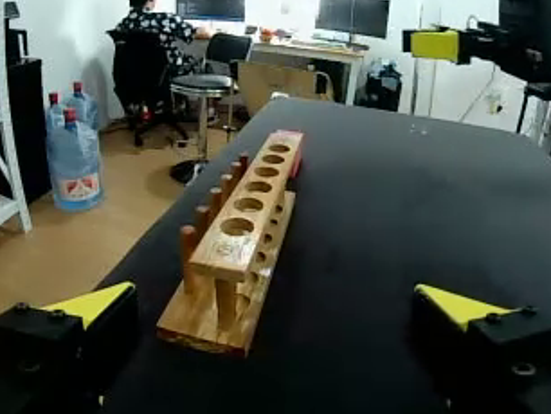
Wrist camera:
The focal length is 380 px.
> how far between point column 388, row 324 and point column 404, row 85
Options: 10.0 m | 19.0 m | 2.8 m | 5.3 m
2.8 m
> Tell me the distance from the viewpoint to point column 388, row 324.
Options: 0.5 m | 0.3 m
0.3 m
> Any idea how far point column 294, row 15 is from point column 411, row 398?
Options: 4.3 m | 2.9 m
2.9 m
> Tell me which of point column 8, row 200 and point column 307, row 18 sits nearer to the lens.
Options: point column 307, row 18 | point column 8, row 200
point column 8, row 200
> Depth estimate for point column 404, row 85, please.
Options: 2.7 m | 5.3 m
2.7 m
